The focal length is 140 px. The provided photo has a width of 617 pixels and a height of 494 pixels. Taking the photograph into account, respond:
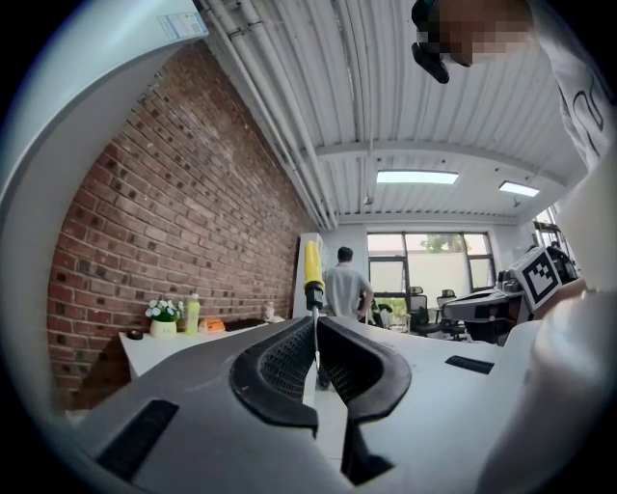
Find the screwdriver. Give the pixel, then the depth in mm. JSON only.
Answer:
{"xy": [312, 269], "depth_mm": 140}

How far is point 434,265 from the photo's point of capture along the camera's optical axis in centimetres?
279.7

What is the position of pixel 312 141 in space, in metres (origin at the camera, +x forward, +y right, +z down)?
(1.708, 0.015, -1.409)

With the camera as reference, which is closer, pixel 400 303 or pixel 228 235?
pixel 228 235

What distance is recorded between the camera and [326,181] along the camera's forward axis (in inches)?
95.97

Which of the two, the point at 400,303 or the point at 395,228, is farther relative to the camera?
the point at 395,228

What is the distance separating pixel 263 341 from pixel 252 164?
57.43 inches

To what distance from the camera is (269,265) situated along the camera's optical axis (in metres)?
1.486

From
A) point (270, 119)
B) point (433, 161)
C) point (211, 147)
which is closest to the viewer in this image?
point (211, 147)

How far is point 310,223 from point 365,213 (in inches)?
53.52

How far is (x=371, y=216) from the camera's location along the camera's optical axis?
3173 mm

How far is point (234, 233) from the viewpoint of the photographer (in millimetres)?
1028

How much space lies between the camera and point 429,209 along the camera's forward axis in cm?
272.1

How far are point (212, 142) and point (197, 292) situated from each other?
0.980m

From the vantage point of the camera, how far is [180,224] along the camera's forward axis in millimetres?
627

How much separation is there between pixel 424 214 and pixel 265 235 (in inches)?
134.13

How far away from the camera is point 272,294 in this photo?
1.511 m

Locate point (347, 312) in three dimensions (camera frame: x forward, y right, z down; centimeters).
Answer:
(136.9, 35.9, 66.1)
